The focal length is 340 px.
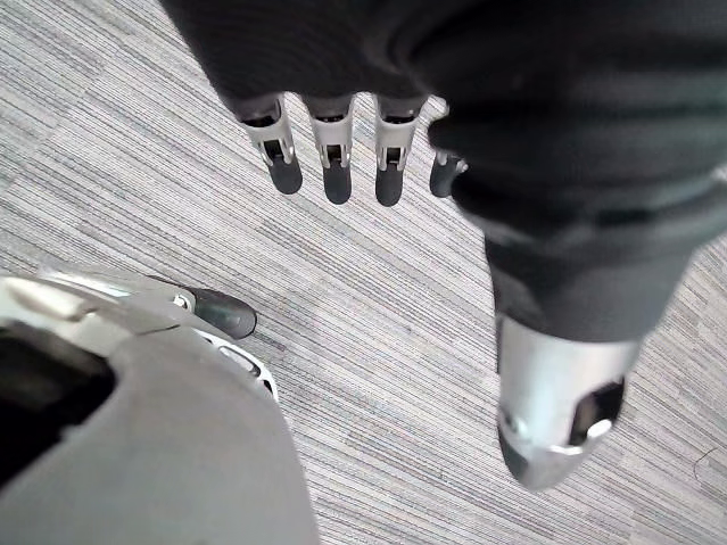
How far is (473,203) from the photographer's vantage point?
70 mm

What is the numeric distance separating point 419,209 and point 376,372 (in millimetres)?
304

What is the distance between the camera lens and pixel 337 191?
0.202 m

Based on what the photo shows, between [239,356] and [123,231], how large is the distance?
397 millimetres

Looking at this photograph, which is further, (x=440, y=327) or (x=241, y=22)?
(x=440, y=327)

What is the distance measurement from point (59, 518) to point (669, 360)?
104.1 centimetres

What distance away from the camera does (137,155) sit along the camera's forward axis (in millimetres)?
530

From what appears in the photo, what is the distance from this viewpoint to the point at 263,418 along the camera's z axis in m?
0.171

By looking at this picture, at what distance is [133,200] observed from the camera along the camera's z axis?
1.715 feet

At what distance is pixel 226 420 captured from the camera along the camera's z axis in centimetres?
14.1

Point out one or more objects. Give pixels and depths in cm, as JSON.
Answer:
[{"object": "floor", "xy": [138, 146], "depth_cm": 53.1}]

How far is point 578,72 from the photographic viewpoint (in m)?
0.047

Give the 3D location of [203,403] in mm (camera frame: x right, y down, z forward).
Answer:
(-65, 53, 141)

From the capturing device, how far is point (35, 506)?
0.257 ft

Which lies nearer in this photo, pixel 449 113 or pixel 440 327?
pixel 449 113

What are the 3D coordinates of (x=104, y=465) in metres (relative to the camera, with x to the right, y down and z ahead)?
(-0.072, 0.054, 0.096)

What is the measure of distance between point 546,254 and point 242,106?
0.333ft

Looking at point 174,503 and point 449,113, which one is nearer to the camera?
point 449,113
